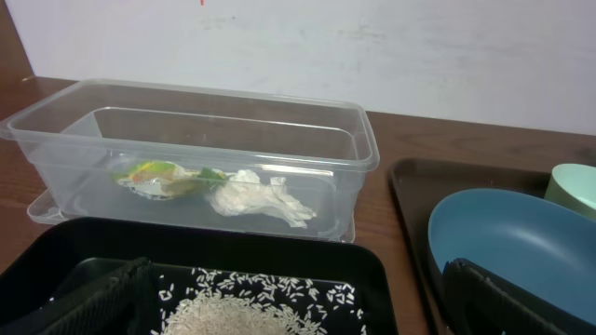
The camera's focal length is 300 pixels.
**Question:** Is the large dark brown serving tray near (425, 180) sitting left or right of the fingertips?
**Answer:** Right

**Question:** How much more must the gripper move forward for its fingers to be level with the black tray near (88, 246)? Roughly is fine.
**Answer:** 13 cm

**Question:** Horizontally speaking, is the black tray near (88, 246) right of the tool tip?
**Answer:** No

**Question:** What forward distance along the gripper's pointing direction separates the fingertips from the large dark brown serving tray near (425, 180)? Roughly is fine.
**Answer:** 28 cm

